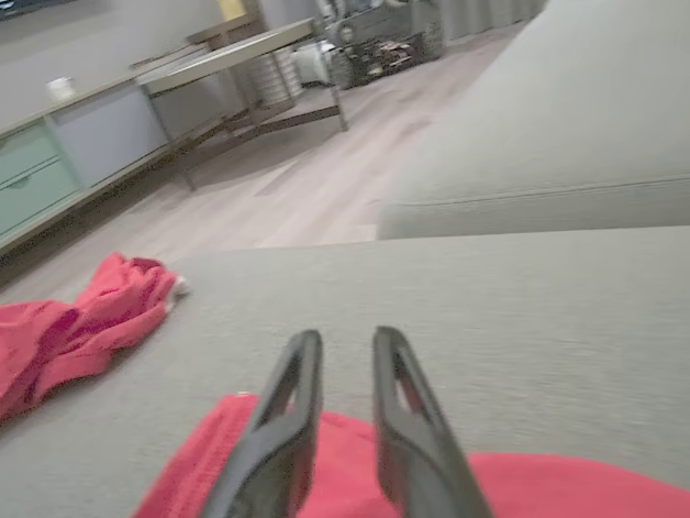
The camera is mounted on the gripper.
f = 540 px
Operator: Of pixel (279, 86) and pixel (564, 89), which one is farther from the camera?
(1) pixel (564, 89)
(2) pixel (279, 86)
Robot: (2)
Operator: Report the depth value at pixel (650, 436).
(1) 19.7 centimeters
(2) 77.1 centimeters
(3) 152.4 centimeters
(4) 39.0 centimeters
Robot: (1)
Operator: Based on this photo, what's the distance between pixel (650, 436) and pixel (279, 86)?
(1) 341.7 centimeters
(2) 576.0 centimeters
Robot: (1)
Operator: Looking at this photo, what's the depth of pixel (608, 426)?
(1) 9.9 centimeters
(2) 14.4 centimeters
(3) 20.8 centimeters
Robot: (3)
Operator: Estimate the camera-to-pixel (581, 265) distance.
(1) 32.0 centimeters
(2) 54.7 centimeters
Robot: (1)
